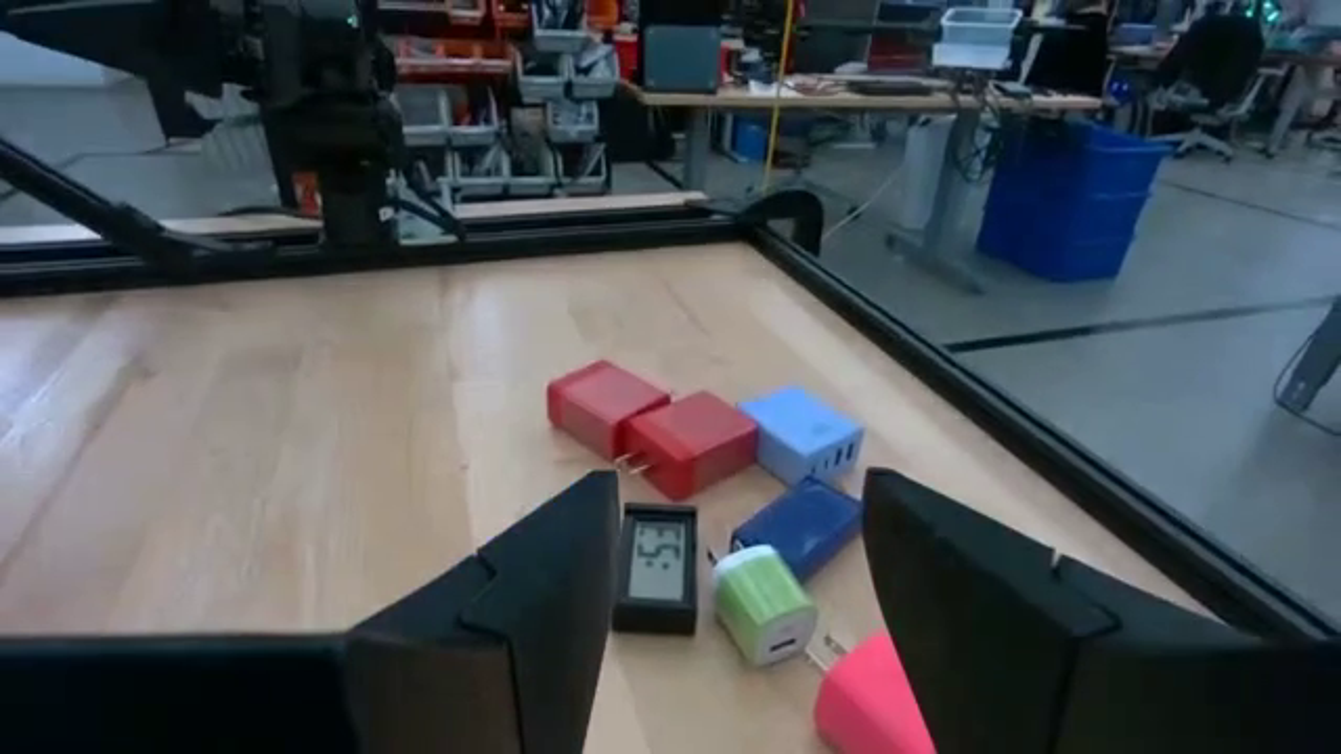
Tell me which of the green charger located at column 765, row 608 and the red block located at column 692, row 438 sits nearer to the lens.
green charger

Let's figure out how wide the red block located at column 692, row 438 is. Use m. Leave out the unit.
0.059

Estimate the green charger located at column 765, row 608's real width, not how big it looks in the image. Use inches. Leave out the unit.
1.3

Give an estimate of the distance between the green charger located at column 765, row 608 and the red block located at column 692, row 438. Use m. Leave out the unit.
0.110

